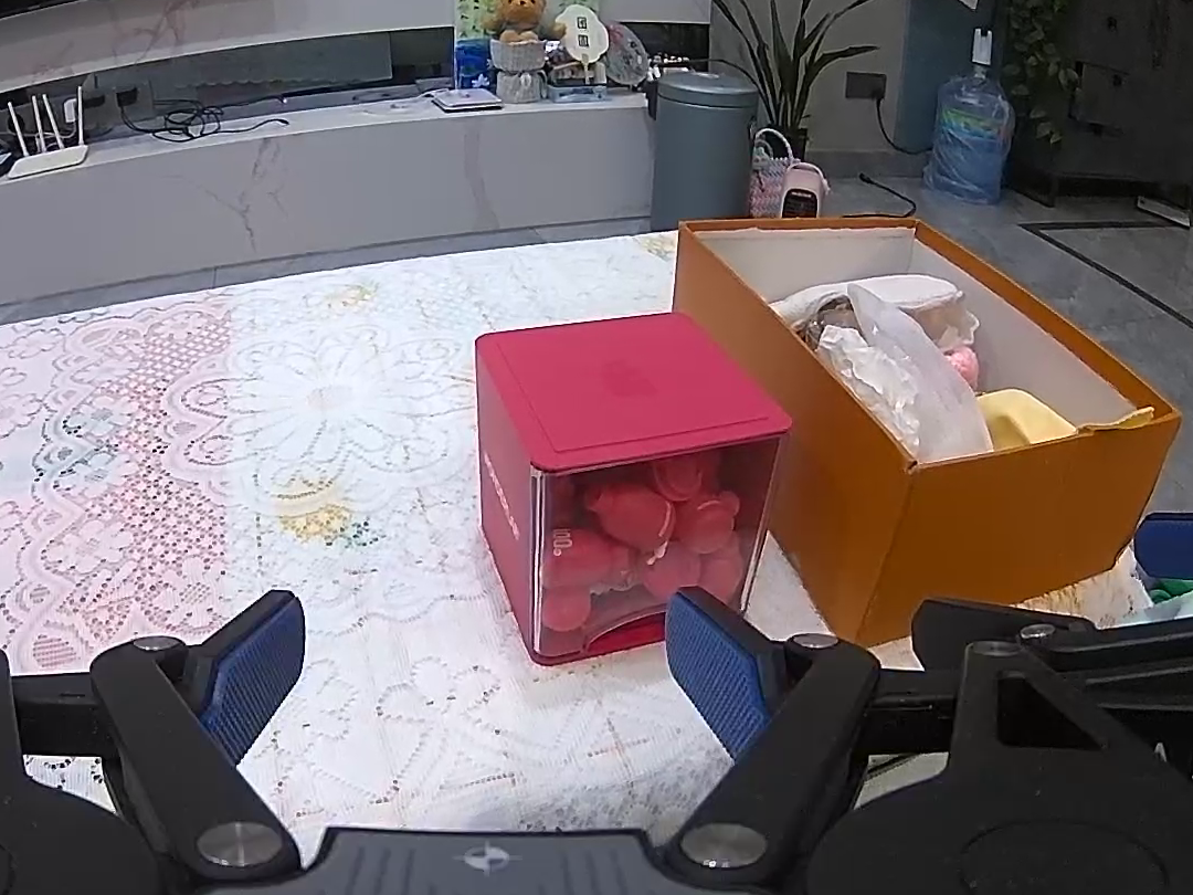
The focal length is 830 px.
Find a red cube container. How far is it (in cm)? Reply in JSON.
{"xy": [626, 444], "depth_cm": 31.8}
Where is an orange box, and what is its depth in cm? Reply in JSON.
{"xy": [878, 529], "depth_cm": 33.7}
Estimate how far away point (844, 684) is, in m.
0.09
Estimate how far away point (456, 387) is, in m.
0.58
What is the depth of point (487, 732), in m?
0.34
